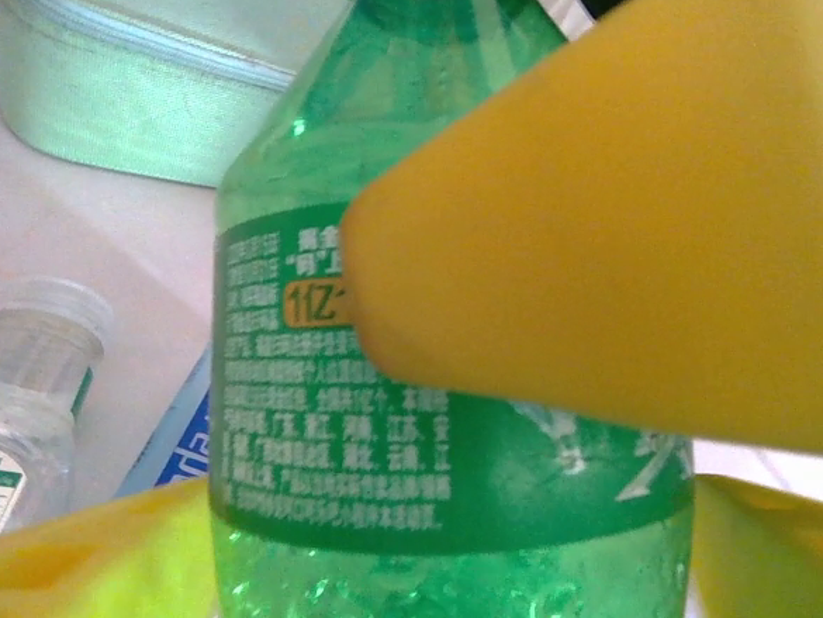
Input: Suppose the green bottle at (x=384, y=510) is rotated so it points at the white label at (x=10, y=479). Does it then point left or right in the camera's view?
Output: left
Input: Mirror the photo across its vertical centre line. From the green bottle at (x=384, y=510), which way is the white label at (x=10, y=479) now, right or left?
Output: right
Input: Compared with the green bottle at (x=384, y=510), does the white label at (x=10, y=479) need the focus ring turned more toward minimum focus?
Output: no
